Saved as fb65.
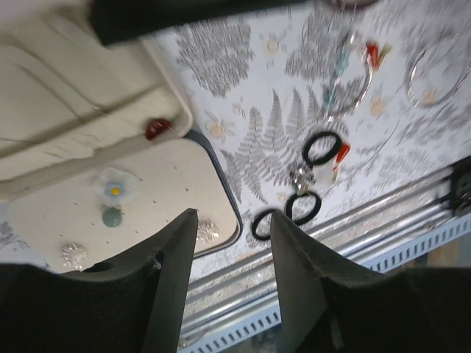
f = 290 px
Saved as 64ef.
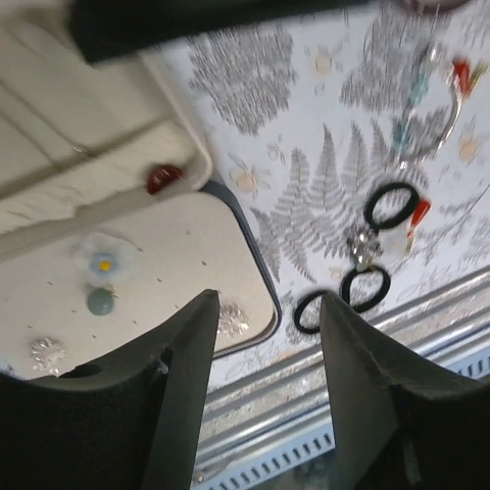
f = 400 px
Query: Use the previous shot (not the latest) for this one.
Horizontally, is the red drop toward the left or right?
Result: Left
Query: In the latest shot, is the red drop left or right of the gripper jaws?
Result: Left
